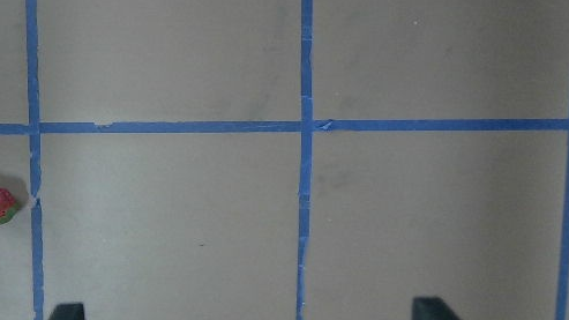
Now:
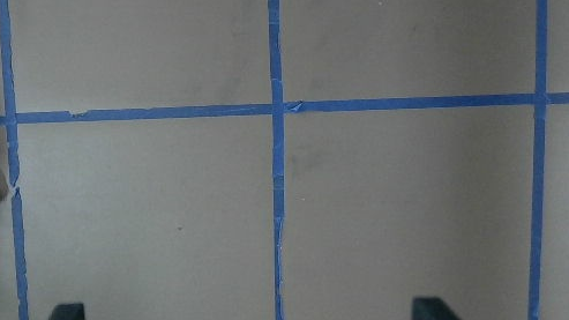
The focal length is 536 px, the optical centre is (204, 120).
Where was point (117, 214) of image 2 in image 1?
[138, 228]
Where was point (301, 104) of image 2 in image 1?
[331, 123]
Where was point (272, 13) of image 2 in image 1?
[305, 29]
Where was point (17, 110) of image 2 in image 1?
[42, 119]
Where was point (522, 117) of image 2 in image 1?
[554, 142]
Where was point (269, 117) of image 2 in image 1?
[298, 134]
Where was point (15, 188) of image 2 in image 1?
[36, 199]
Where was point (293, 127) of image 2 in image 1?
[322, 146]
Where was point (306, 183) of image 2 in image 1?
[333, 203]
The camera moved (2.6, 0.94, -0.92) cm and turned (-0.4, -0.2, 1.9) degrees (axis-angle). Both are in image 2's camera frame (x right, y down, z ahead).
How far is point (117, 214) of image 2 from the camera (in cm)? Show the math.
Match in image 1: (138, 228)
Lens distortion: small
With the camera's turn undone = (138, 228) rotated by (0.4, 0.2, -1.9) degrees = (144, 226)
Shift in x = 144 − 117 = 27 px
Pixels from centre = 144 − 204 = -60 px
Depth = (focal length × move right − pixels from centre × move ahead) ÷ shift = (536 × 2.6 − (-60) × (-0.92)) ÷ 27 = (1393.6 − 55.2) ÷ 27 = 1338.4 ÷ 27 = 49.6 cm
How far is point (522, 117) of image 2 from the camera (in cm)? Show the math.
Match in image 1: (554, 142)
Lens distortion: small
With the camera's turn undone = (554, 142) rotated by (0.4, 0.2, -1.9) degrees = (557, 127)
Shift in x = 557 − 522 = 35 px
Pixels from centre = 557 − 204 = 353 px
Depth = (focal length × move right − pixels from centre × move ahead) ÷ shift = (536 × 2.6 − 353 × (-0.92)) ÷ 35 = (1393.6 − (-324.76)) ÷ 35 = 1718.36 ÷ 35 = 49.1 cm
